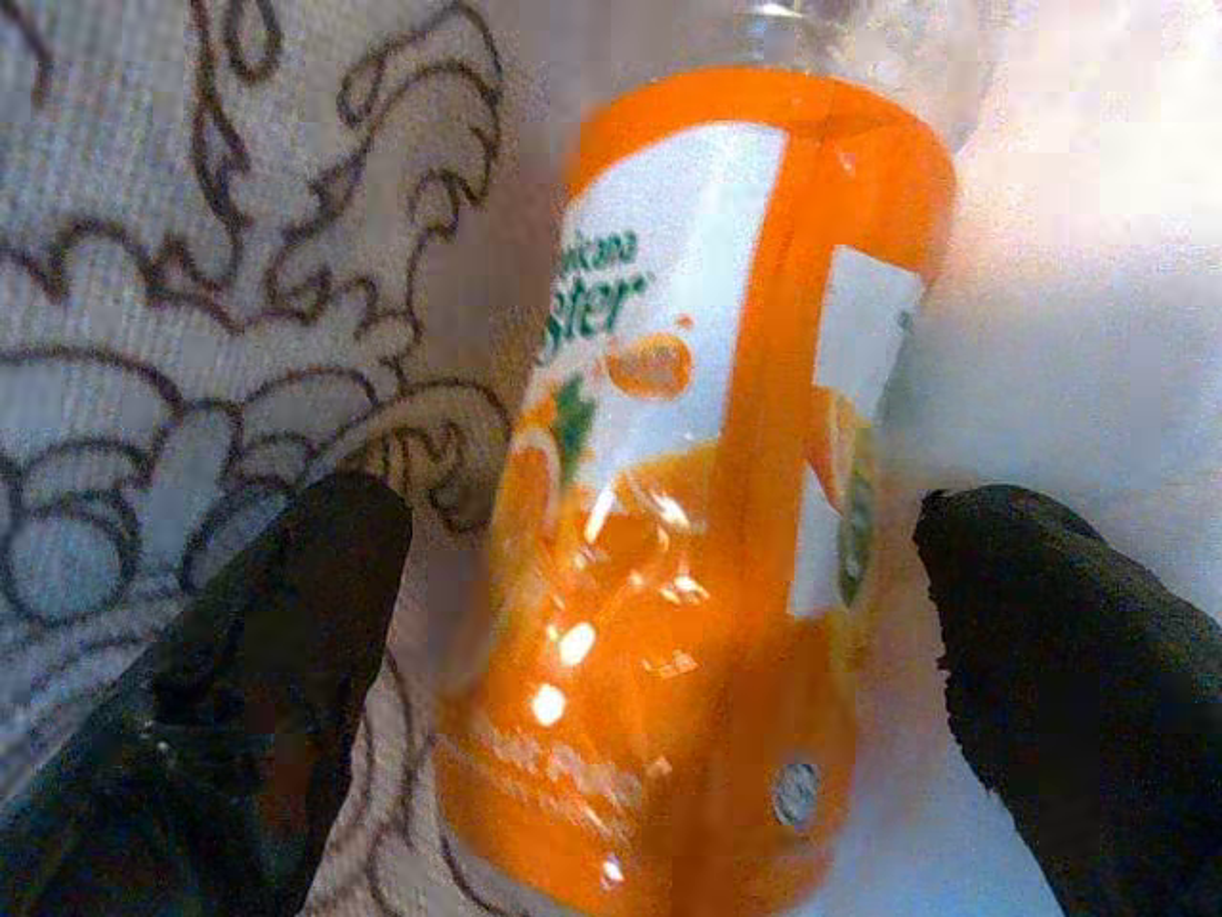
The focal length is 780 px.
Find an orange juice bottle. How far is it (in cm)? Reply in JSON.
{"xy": [646, 715], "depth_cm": 7.8}
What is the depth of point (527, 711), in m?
0.083
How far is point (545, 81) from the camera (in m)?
0.104
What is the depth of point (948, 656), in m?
0.095
